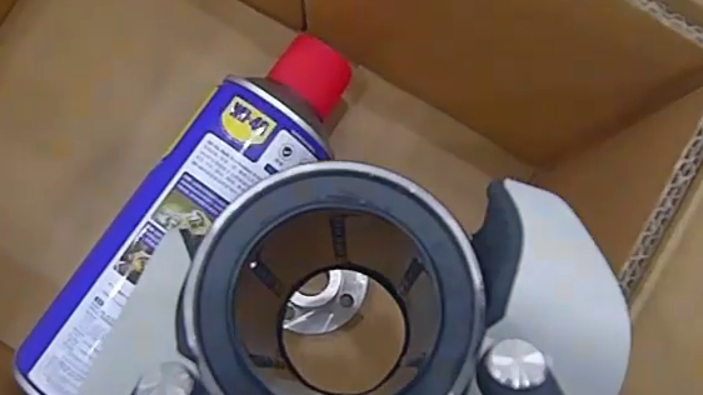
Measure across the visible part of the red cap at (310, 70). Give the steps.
Actual size ≈ 3.3 cm
Edge pixels: (285, 51), (341, 94)
Size in pixels = √((341 − 285)² + (94 − 51)²) = 71 px
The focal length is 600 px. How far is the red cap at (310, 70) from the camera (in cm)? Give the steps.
Distance = focal length × actual size ÷ size in pixels = 600 × 3.3 ÷ 71 = 27.9 cm
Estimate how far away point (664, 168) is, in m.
0.172
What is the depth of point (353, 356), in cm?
30.3
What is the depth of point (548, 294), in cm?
9.2
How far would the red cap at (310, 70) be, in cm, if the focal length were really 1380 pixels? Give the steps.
Distance = focal length × actual size ÷ size in pixels = 1380 × 3.3 ÷ 71 = 64.1 cm
